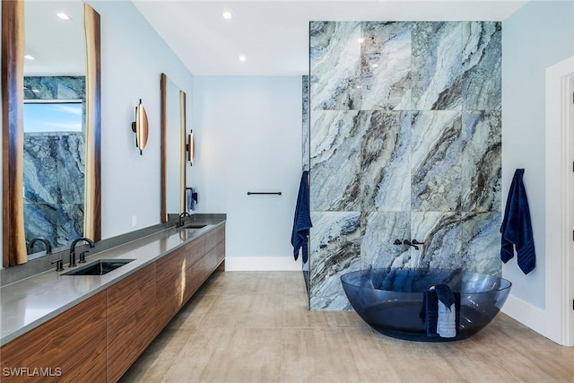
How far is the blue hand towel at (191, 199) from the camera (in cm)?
545.7
